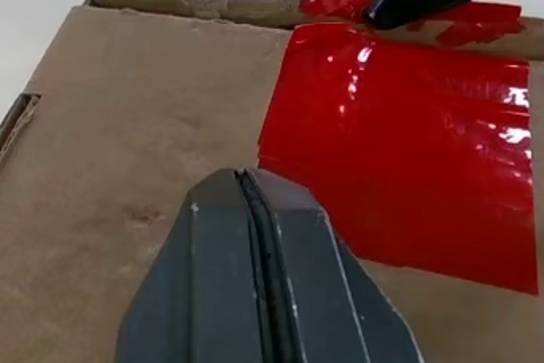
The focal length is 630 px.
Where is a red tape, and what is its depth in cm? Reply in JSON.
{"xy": [412, 152], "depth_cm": 11.2}
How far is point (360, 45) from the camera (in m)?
0.124
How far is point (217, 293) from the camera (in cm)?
6.2
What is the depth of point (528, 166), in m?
0.107
